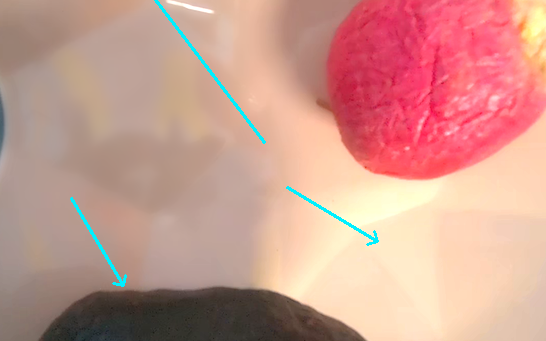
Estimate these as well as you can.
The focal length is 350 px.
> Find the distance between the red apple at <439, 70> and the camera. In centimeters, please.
roughly 10.0 centimetres
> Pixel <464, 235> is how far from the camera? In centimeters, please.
roughly 15.8 centimetres
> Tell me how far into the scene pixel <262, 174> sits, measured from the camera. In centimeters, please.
roughly 14.3 centimetres
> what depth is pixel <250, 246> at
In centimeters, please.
roughly 14.8 centimetres
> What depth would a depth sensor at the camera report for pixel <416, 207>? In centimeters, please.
roughly 15.9 centimetres
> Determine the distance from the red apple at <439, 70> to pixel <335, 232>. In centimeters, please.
roughly 7.8 centimetres
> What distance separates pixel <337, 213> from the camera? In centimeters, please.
roughly 15.5 centimetres
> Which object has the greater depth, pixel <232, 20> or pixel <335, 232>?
pixel <335, 232>
